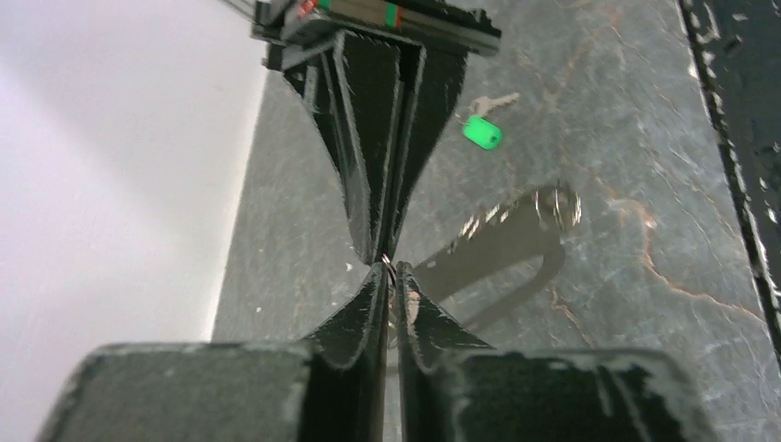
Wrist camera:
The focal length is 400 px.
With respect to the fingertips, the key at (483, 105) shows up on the right side of the frame.
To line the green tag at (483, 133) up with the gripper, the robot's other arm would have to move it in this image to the left.
